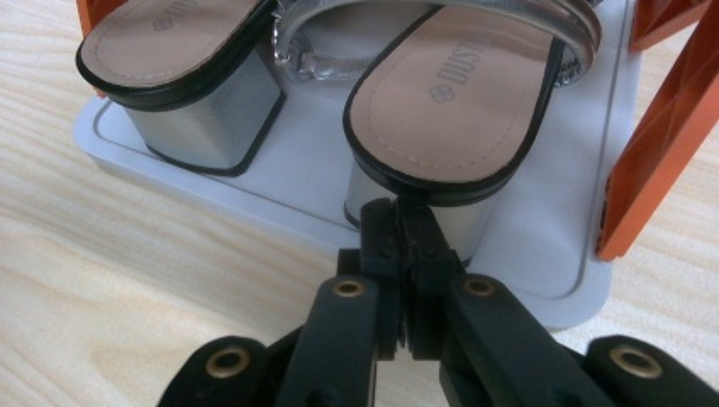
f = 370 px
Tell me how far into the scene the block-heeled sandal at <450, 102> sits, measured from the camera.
4 in.

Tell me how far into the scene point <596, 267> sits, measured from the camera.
5 in.

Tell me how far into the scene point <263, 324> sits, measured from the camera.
6 in.

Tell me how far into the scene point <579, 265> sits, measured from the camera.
5 in.

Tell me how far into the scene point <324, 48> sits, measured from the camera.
8 in.

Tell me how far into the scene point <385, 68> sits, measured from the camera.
4 in.

